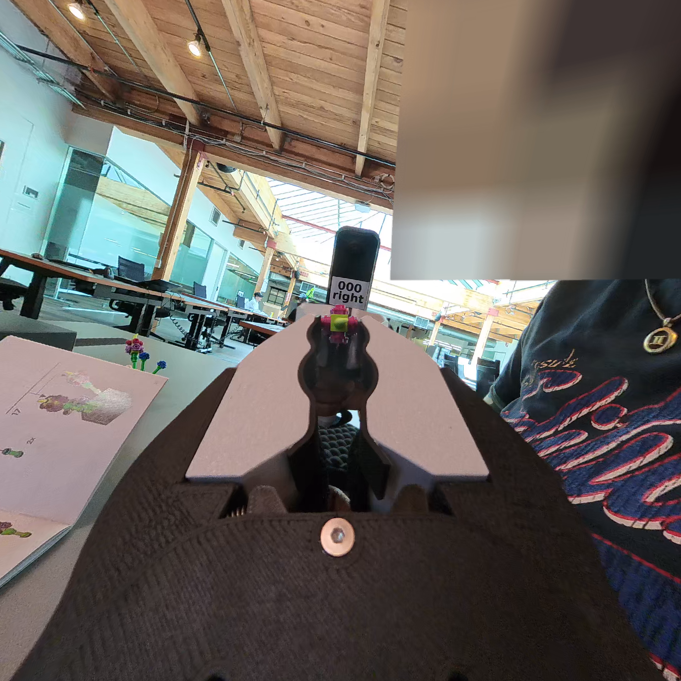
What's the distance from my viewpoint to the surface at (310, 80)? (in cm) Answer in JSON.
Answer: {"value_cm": 315}
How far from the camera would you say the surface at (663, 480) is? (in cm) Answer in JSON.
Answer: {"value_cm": 13}
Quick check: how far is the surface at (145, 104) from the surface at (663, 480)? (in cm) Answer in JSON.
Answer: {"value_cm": 600}
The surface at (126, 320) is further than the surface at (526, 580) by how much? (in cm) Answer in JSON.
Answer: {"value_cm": 415}
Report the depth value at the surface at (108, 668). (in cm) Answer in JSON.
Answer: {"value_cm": 4}
